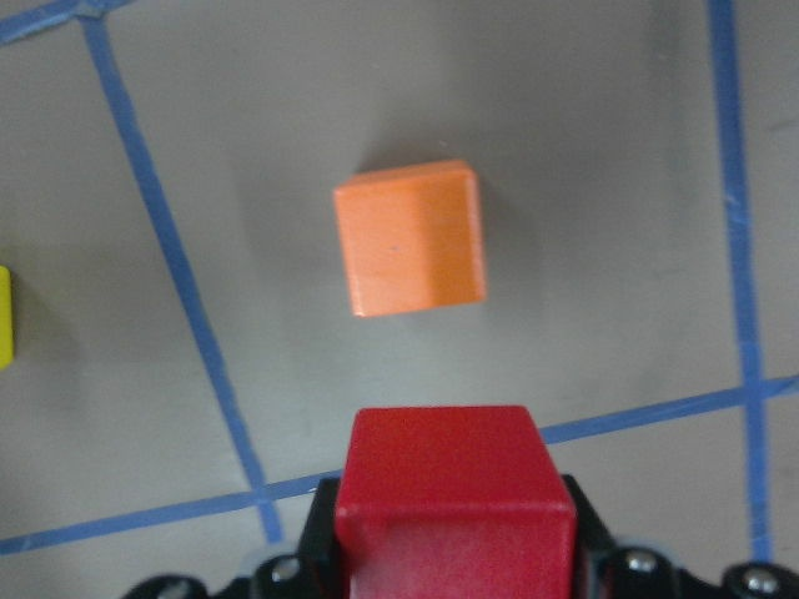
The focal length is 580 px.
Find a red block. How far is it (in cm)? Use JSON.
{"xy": [456, 508], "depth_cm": 12.0}
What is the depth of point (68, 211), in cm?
25.6
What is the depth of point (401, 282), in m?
0.21
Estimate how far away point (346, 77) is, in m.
0.23
